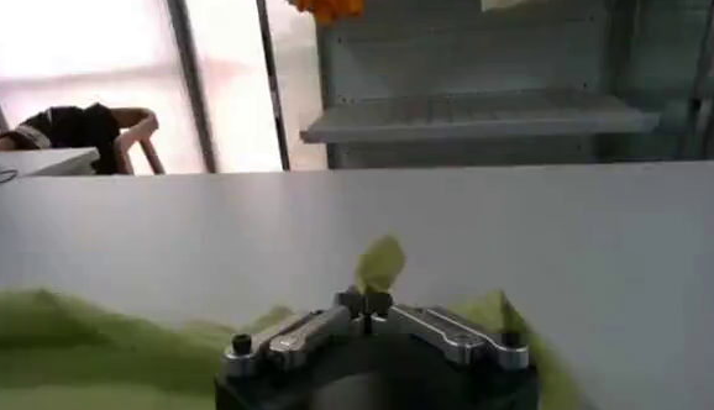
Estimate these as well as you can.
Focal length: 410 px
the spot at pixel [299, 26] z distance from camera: 162 centimeters
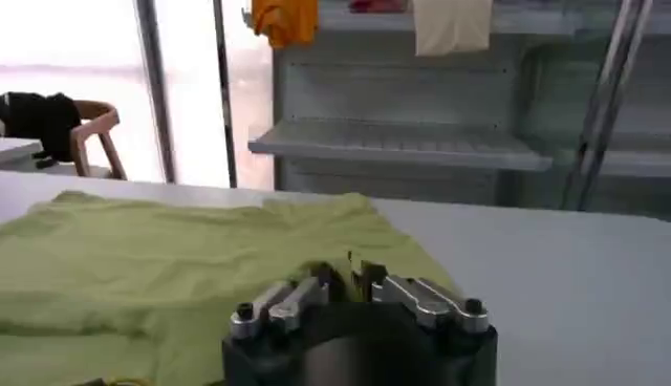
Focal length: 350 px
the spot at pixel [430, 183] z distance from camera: 142 centimeters
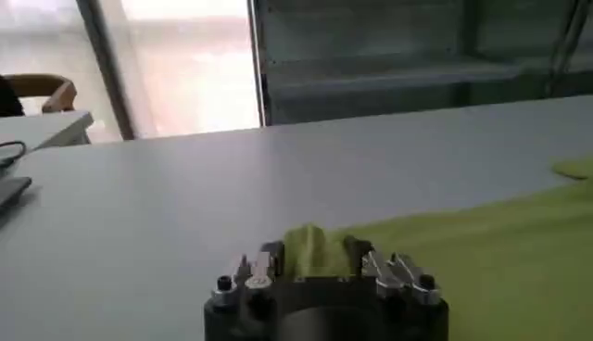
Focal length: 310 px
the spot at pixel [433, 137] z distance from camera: 40 centimeters
